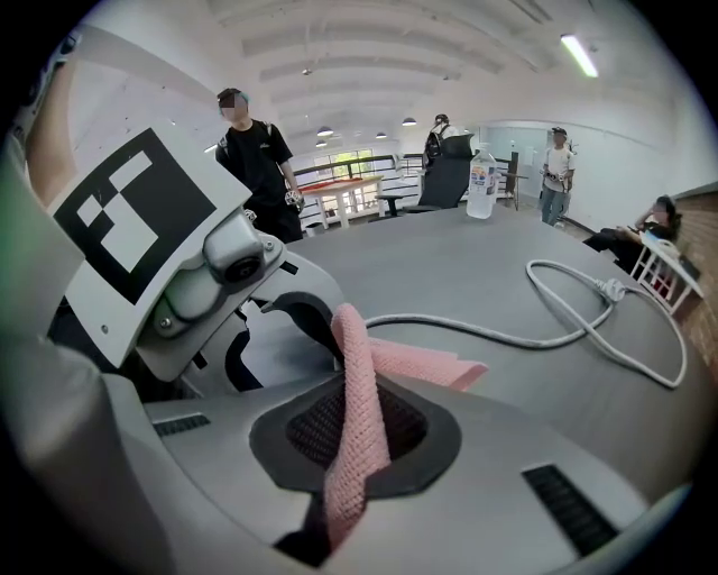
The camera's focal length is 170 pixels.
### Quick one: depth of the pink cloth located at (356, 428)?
6.5 centimeters

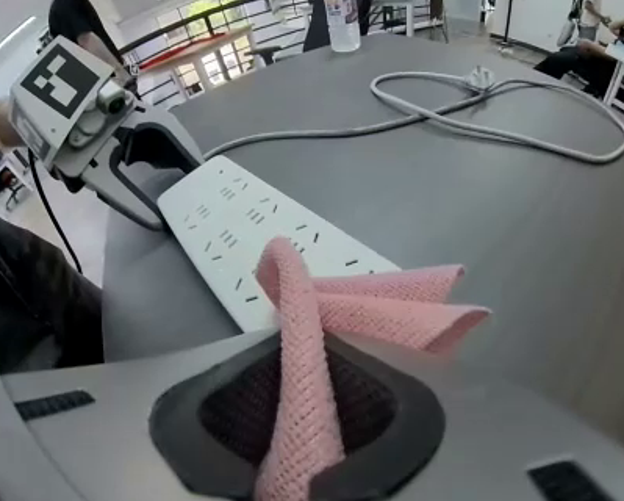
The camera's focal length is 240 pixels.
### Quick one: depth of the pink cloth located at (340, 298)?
12.3 centimeters

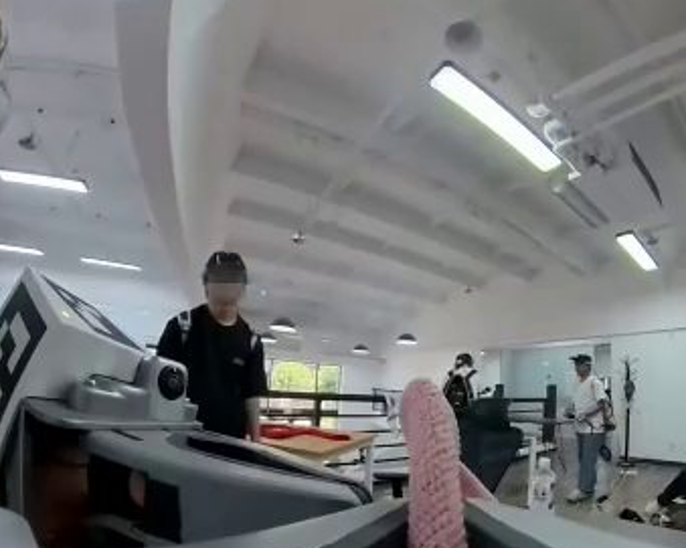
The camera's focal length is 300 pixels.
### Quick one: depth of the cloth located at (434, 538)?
6.0 centimeters

